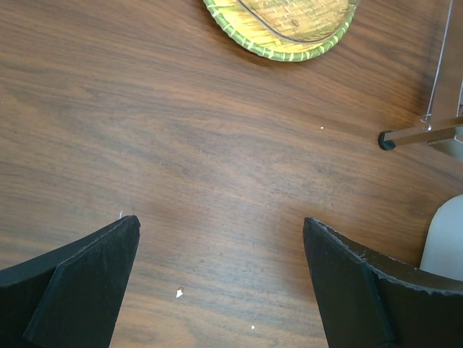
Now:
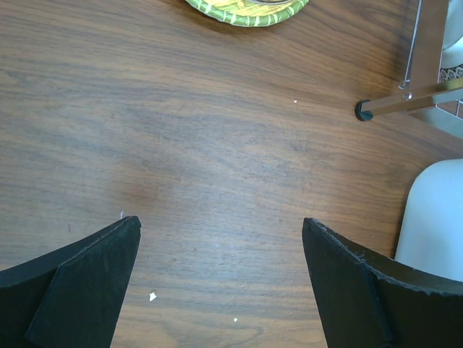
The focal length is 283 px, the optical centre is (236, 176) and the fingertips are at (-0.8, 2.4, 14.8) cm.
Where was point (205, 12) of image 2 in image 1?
[247, 48]
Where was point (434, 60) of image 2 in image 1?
[454, 96]
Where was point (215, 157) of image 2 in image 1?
[246, 172]
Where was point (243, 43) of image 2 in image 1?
[278, 74]
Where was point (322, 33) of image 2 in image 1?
[349, 69]
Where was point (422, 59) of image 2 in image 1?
[443, 95]
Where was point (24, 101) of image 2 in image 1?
[94, 112]
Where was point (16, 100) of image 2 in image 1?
[88, 111]
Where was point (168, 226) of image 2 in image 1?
[199, 230]
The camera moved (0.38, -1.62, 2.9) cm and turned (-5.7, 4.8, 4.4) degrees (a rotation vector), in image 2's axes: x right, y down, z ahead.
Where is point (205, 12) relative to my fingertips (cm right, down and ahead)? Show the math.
Same point in image 1: (247, 48)
Lens distortion: small
With the camera's turn undone = (247, 48) rotated by (5.7, -4.8, -4.4) degrees = (212, 13)
Disparity in x = 212 − 205 = 7 px, too small to triangulate
Depth by eye ≈ 23.2 cm
Right of the camera ≈ -2.6 cm
Down from the camera ≈ -13.6 cm
From the fingertips = (right, down, depth) − fingertips = (-2.6, -13.6, 23.2) − (-0.8, 2.4, 14.8) = (-1.8, -16.0, 8.4) cm
Would the fingertips close on that exact spot? no
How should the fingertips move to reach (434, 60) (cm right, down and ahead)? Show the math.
Same point in image 1: (454, 96)
Lens distortion: small
With the camera's turn undone = (454, 96) rotated by (5.7, -4.8, -4.4) degrees = (418, 55)
Disparity in x = 418 − 434 = -16 px
Pixels from centre = 418 − 236 = 182 px
Depth = (focal length × move right − pixels from centre × move ahead) / disparity = (283 × 0.38 − 182 × 2.9) / (-16) = (107.54 − 527.8) / (-16) = -420.26 / (-16) = 26.3 cm
Right of the camera ≈ 18.7 cm
Down from the camera ≈ -10.9 cm
From the fingertips = (right, down, depth) − fingertips = (18.7, -10.9, 26.3) − (-0.8, 2.4, 14.8) = (19.5, -13.3, 11.5) cm
Would the fingertips close on that exact spot? no
